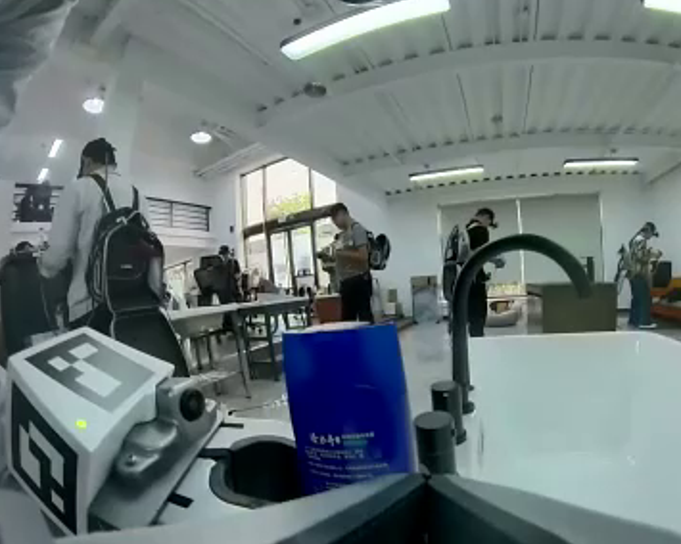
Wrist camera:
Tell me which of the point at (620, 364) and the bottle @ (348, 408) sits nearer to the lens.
bottle @ (348, 408)
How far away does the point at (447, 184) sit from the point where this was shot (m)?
4.92
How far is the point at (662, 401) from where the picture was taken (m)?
0.48
